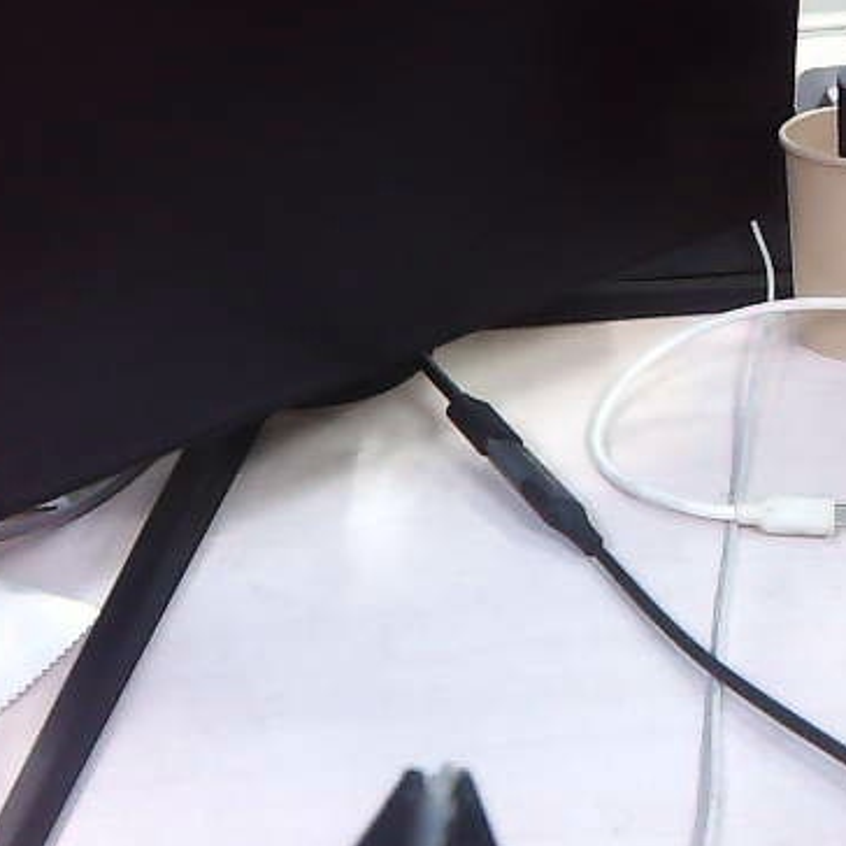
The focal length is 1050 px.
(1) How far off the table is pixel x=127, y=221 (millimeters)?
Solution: 124
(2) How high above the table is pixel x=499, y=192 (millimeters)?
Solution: 98
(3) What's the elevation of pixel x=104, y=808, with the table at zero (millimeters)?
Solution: 0
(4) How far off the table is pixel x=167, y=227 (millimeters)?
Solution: 119
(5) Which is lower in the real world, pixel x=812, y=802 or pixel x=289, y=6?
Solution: pixel x=812, y=802
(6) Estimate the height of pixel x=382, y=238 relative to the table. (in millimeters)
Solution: 94
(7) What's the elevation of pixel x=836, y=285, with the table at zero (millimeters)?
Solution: 34
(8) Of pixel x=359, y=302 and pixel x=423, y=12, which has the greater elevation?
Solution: pixel x=423, y=12
